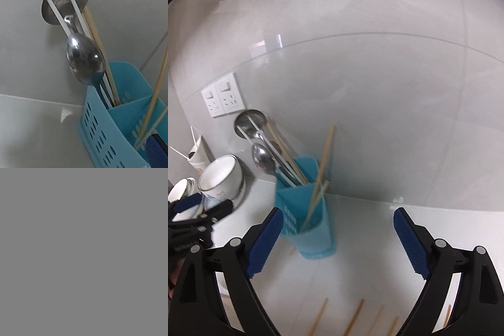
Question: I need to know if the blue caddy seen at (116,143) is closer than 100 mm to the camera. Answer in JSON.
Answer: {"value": false}

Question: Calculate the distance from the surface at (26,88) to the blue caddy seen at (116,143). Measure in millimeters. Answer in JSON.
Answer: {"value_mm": 212}

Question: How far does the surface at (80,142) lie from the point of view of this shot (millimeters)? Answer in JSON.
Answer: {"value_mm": 321}

